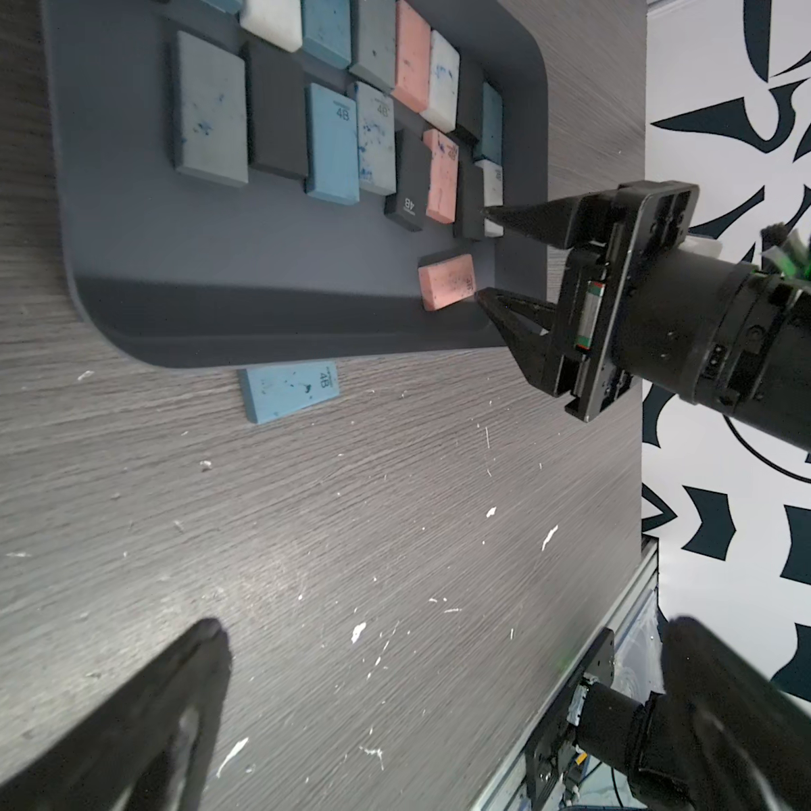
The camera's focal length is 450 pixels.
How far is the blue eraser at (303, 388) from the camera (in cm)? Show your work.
True size ≈ 4.6 cm
Opposite edges: (242, 397), (338, 384)
Size in pixels = √((338 − 242)² + (397 − 384)²) = 97 px
Distance = focal length × true size ÷ size in pixels = 450 × 4.6 ÷ 97 = 21.3 cm
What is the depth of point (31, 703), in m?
0.150
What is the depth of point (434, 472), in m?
0.304
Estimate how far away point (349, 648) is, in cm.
25.5
